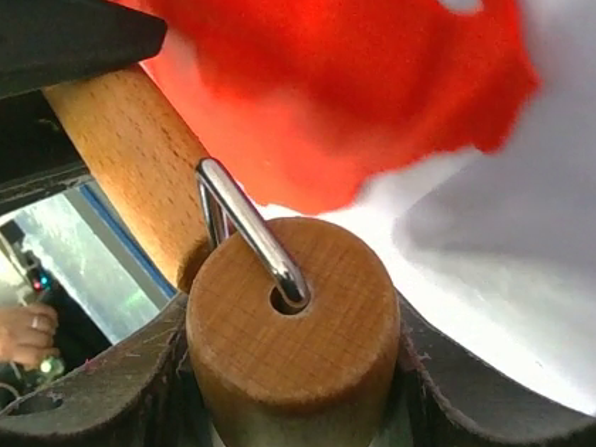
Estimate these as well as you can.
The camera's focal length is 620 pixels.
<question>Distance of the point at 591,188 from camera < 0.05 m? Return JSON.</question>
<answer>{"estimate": false}</answer>
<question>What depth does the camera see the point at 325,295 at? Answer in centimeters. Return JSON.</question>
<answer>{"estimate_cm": 9.6}</answer>
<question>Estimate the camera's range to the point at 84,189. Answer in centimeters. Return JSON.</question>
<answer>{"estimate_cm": 38.8}</answer>
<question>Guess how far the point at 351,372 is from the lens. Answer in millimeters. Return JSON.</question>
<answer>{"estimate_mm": 87}</answer>
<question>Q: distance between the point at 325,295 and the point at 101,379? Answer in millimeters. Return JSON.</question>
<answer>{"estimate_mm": 34}</answer>
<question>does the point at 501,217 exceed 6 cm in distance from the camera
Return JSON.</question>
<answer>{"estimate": true}</answer>
